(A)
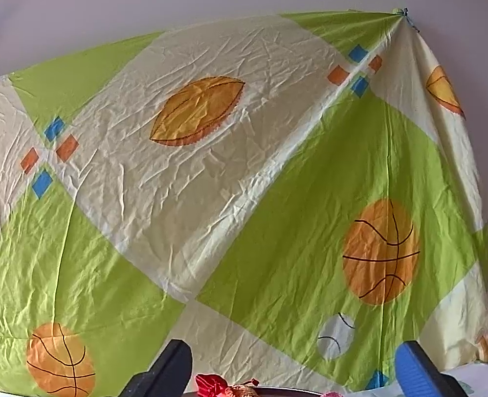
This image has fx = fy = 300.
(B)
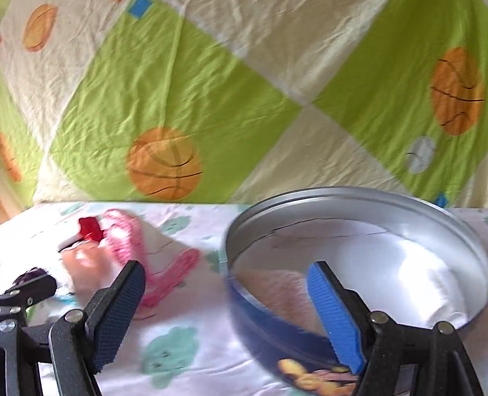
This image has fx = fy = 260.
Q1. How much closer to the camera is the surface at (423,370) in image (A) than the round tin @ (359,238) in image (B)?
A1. 0.256m

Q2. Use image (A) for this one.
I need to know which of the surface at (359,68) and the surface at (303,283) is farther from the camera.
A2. the surface at (359,68)

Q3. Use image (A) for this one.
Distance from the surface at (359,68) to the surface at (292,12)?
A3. 0.190m

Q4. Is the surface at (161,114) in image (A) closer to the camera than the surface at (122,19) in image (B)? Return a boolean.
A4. false

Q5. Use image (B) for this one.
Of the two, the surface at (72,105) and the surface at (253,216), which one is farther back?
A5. the surface at (72,105)

